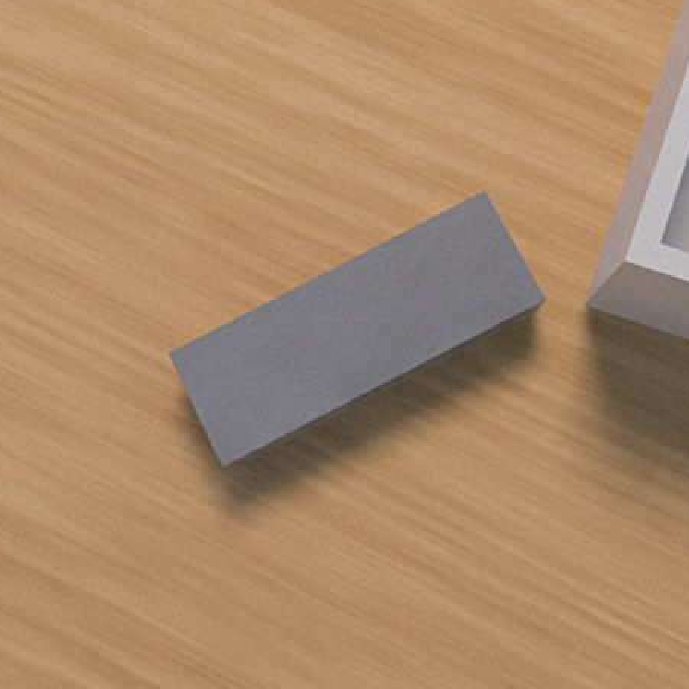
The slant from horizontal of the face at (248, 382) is 0 deg.
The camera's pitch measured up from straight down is 9 deg.
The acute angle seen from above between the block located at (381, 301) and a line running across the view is 27 deg.
